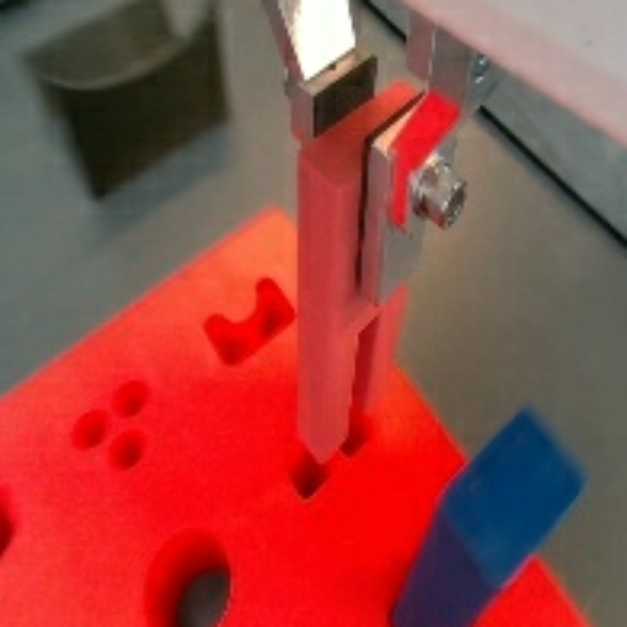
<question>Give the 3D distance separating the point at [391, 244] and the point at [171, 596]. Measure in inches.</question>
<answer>That's roughly 6.6 in.</answer>
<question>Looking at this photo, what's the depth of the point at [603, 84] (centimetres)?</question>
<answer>Somewhere near 6.3 cm.</answer>
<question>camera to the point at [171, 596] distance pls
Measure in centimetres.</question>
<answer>That's 22.4 cm.</answer>
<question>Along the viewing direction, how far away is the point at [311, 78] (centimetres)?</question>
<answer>I'd estimate 12.6 cm.</answer>
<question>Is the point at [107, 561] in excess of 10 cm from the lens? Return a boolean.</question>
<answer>true</answer>
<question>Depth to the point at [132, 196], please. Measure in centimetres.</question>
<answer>I'd say 37.4 cm.</answer>
